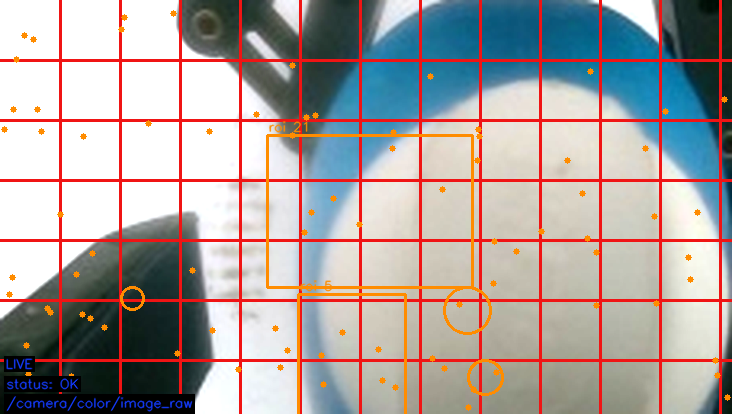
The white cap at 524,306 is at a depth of 0.05 m.
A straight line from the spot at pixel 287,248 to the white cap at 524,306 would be 0.32 m long.
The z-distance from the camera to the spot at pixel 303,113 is 0.10 m.
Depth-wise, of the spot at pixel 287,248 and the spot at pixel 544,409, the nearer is the spot at pixel 544,409.
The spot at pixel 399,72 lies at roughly 0.08 m from the camera.
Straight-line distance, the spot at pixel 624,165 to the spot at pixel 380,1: 0.06 m.
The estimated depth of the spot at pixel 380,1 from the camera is 0.10 m.
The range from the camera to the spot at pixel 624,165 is 0.05 m.
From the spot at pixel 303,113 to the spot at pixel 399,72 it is 0.03 m.
